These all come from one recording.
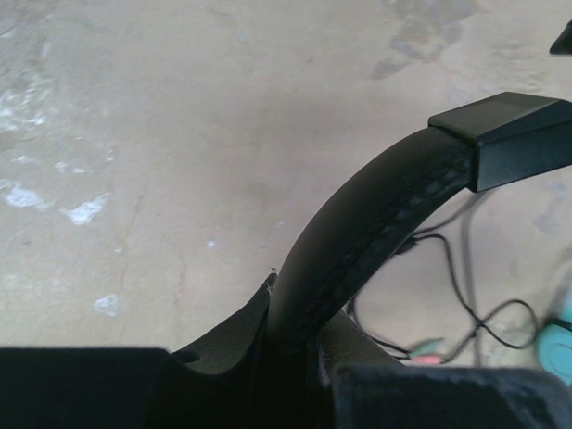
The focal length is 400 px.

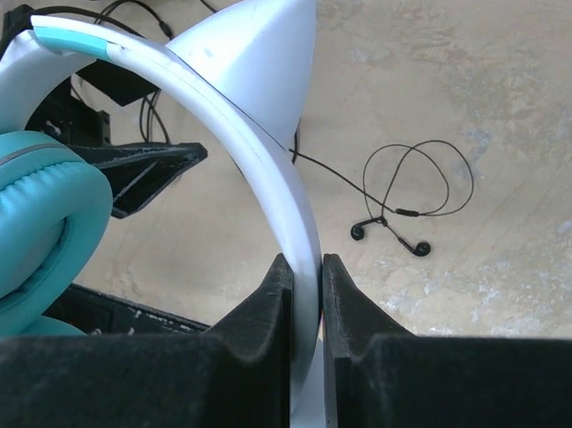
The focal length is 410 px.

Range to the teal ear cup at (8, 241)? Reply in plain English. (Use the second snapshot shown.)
It's about 5 in away.
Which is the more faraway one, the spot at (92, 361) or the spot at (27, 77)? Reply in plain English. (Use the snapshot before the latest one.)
The spot at (27, 77), I'd say.
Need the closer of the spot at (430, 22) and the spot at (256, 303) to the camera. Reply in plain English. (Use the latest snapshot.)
The nearer one is the spot at (256, 303).
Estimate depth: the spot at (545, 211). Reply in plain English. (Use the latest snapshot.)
Depth: 16 in.
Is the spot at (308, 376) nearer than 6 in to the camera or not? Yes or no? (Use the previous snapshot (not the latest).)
yes
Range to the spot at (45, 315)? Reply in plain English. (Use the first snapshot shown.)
Its depth is about 11 in.
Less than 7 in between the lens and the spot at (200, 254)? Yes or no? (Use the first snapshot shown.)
no
